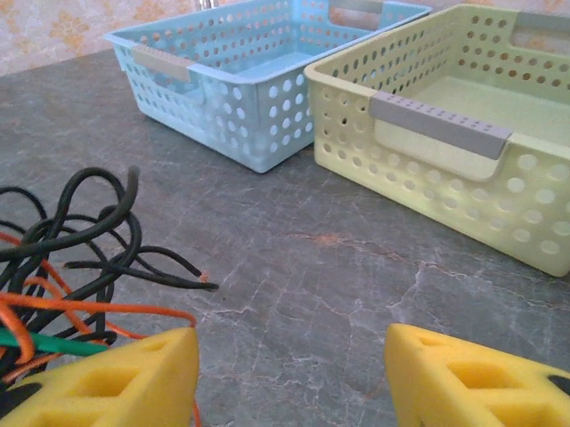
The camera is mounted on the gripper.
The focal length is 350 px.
How far into the scene is the surface at (417, 160), counting from the camera? Use inches. 8.8
Estimate the distance from the camera to the surface at (204, 77). Use inches. 9.9
what depth is the surface at (229, 296) at
Use inches. 8.0
Seen from the camera, which is farther off, the surface at (517, 121) or the surface at (117, 98)? surface at (117, 98)
How far back from the lens is the surface at (549, 246)? Use inches. 7.8
Report the depth value at the surface at (262, 342). Use inches. 7.2
Kindly provide the distance between the surface at (417, 160) and the surface at (204, 77). Use inches. 6.3
